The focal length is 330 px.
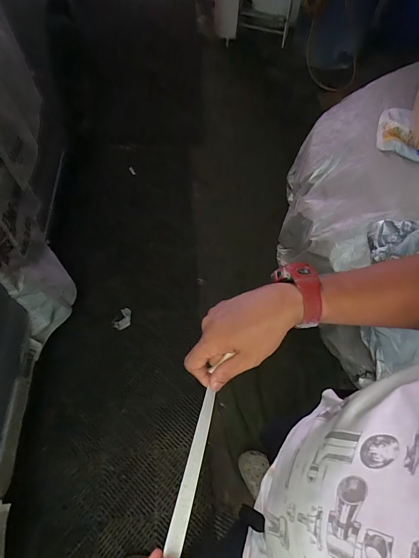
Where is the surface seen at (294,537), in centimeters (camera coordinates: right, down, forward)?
(8.2, 25.1, 31.8)

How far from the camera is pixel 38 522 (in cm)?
115.6

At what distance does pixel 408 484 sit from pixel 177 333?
4.505 feet

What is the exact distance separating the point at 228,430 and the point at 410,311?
1.17 m

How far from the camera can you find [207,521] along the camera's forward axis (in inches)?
45.06

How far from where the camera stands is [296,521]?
32.0 cm

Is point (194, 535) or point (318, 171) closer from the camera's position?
point (194, 535)

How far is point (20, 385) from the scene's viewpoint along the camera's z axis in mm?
1218

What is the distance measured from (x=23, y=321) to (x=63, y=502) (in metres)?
0.68

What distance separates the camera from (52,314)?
1.33 meters

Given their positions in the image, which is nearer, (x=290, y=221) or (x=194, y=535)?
(x=194, y=535)

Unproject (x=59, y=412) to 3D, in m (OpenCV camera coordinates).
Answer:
(-0.600, 0.534, 1.311)

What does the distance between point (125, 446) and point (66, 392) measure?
324 mm

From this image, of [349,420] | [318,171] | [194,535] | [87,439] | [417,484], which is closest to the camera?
[417,484]

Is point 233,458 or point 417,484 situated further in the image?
point 233,458

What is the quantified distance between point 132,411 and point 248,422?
488mm

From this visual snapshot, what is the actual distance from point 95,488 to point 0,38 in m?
1.59

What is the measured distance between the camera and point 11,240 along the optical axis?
3.697ft

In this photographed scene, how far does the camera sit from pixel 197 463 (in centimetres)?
37.4

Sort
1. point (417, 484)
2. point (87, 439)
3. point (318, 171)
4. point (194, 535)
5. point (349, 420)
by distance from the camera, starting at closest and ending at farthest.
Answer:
1. point (417, 484)
2. point (349, 420)
3. point (194, 535)
4. point (87, 439)
5. point (318, 171)

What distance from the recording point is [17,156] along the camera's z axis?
114.5 centimetres

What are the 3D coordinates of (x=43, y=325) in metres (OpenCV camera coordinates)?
(-0.667, 0.188, 1.318)

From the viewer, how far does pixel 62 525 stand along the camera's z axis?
45.35 inches
